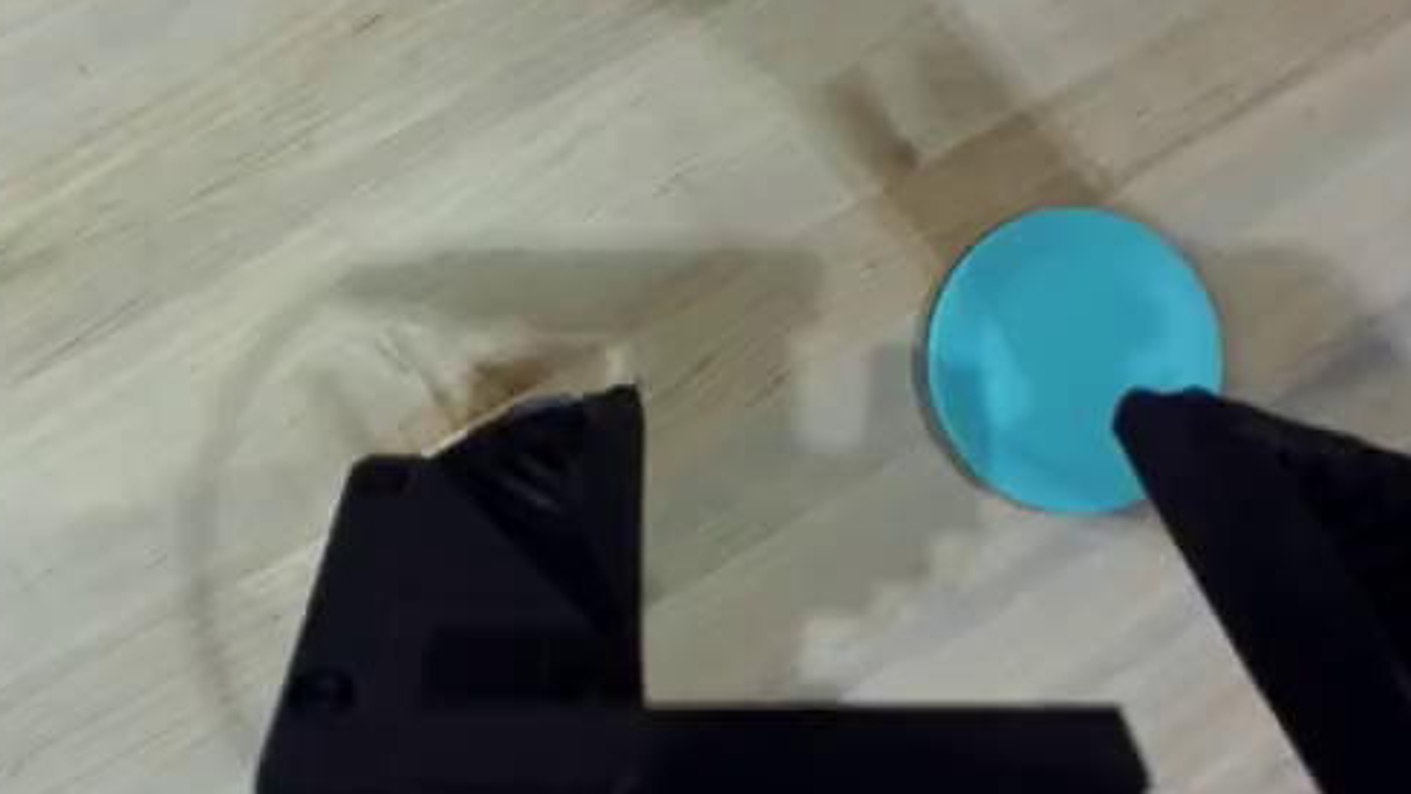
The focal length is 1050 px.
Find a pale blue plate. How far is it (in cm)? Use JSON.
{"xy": [1071, 321], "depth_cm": 40.1}
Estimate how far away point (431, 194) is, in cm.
38.7
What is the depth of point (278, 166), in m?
0.38
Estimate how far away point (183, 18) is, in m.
0.38
